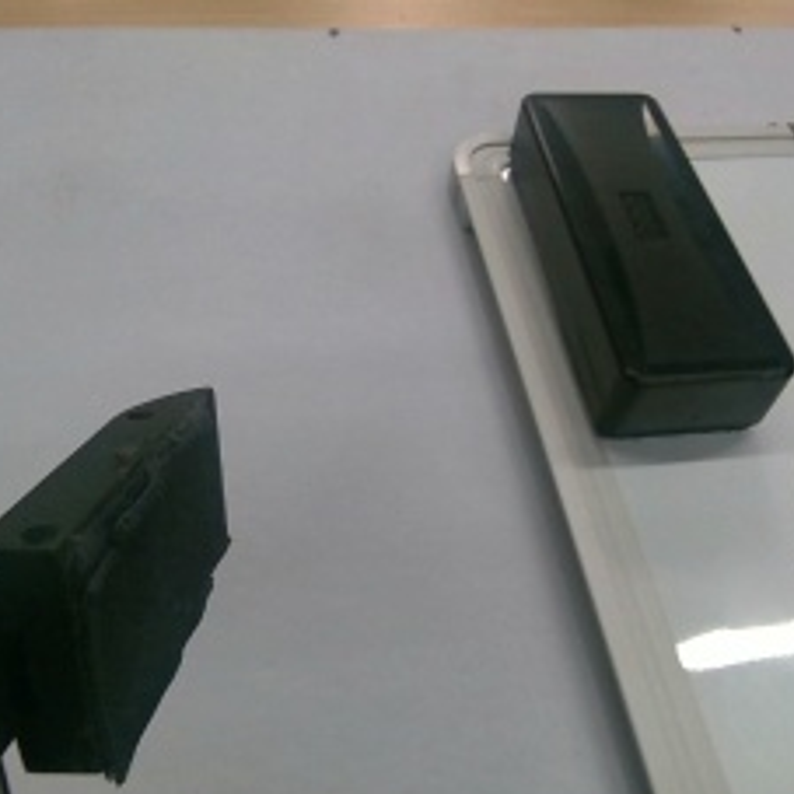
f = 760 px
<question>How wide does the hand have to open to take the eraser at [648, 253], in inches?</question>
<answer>2.1</answer>
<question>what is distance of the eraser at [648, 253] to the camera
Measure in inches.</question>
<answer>8.5</answer>
